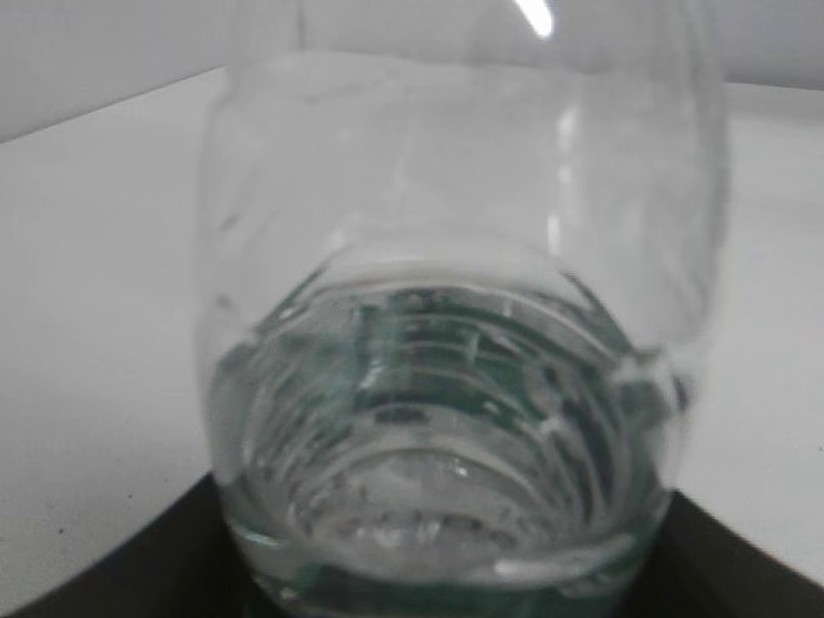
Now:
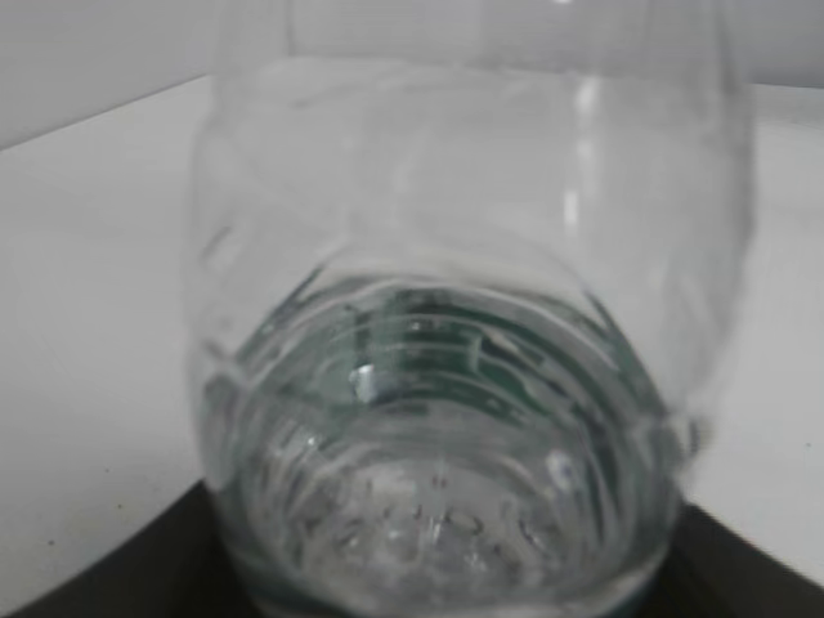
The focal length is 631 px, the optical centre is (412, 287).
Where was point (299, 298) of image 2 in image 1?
[304, 292]
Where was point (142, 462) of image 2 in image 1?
[152, 453]
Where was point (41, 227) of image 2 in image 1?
[53, 217]
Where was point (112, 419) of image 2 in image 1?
[123, 409]
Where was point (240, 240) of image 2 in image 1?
[250, 232]
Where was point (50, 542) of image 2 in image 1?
[61, 531]
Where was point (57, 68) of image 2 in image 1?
[69, 59]
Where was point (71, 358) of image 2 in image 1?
[82, 348]
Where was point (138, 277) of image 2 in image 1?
[149, 268]
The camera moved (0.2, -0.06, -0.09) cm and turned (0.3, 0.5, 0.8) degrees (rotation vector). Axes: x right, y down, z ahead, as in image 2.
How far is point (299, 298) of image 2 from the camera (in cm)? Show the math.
Same point in image 1: (304, 292)
Lens distortion: small
Corrected for the turn = (304, 292) rotated by (-0.3, -0.5, -0.8) degrees = (298, 297)
Shift in x = 298 - 299 = -1 px, too small to triangulate
Estimated depth: about 27.2 cm
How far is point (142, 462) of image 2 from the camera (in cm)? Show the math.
Same point in image 1: (152, 453)
Lens distortion: small
Corrected for the turn = (152, 453) rotated by (-0.3, -0.5, -0.8) degrees = (148, 461)
Shift in x = 148 - 142 = 6 px, too small to triangulate
Estimated depth: about 18.1 cm
